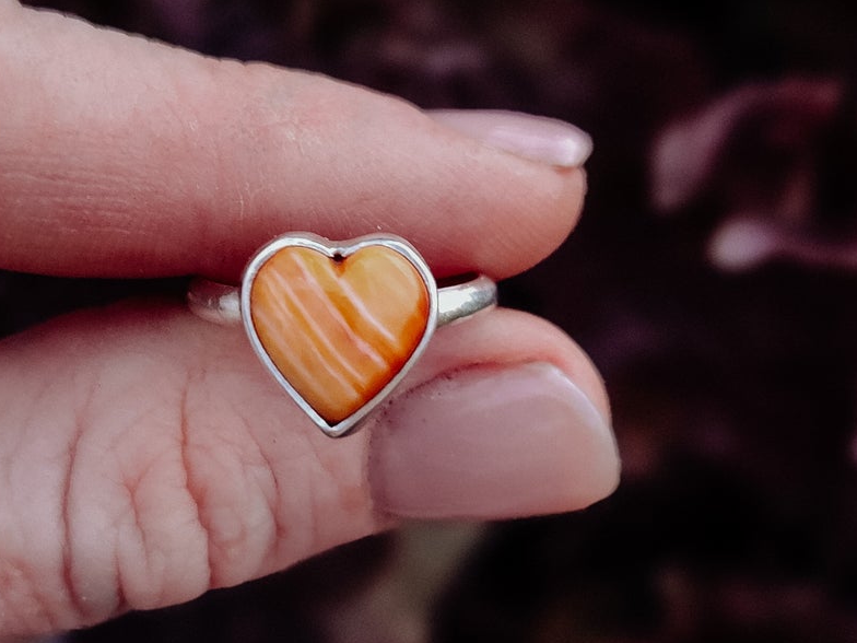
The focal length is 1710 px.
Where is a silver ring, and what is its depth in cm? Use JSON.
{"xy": [339, 319], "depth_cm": 10.5}
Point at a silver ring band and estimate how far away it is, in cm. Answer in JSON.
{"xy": [444, 299], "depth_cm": 11.0}
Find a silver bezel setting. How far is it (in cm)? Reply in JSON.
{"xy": [339, 256], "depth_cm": 10.7}
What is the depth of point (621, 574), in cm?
13.9
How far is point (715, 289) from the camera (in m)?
0.131
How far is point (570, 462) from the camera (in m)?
0.109
